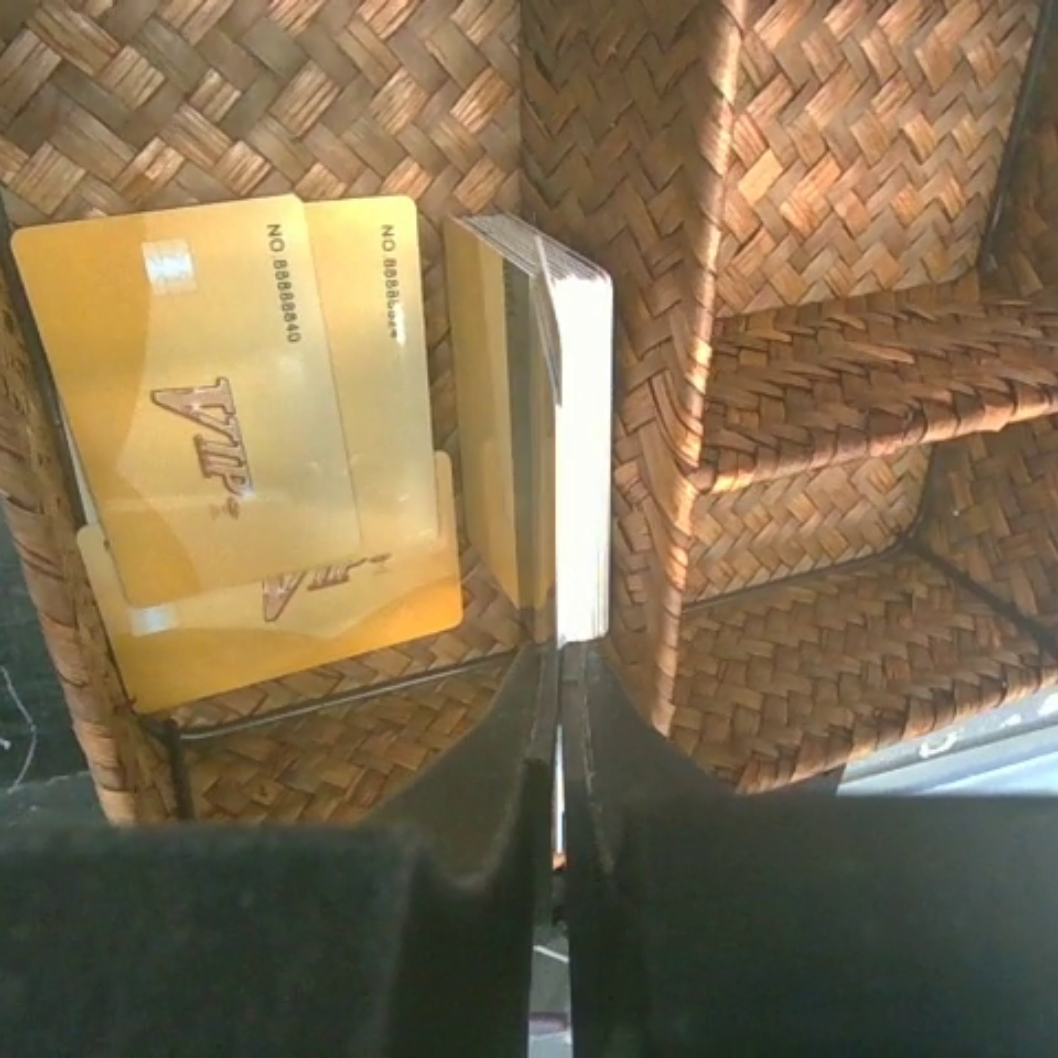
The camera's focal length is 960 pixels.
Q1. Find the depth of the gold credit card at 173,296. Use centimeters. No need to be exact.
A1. The gold credit card at 173,296 sits about 19 cm away.

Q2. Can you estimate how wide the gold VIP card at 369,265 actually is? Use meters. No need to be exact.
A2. Roughly 0.02 m.

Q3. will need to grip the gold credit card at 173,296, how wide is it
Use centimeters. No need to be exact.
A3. The gold credit card at 173,296: about 5 cm.

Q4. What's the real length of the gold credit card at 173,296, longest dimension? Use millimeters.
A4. Roughly 83 mm.

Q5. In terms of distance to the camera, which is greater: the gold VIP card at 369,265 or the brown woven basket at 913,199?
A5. The brown woven basket lies farther out.

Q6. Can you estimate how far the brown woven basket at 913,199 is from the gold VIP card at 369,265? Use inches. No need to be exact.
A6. Around 6 in.

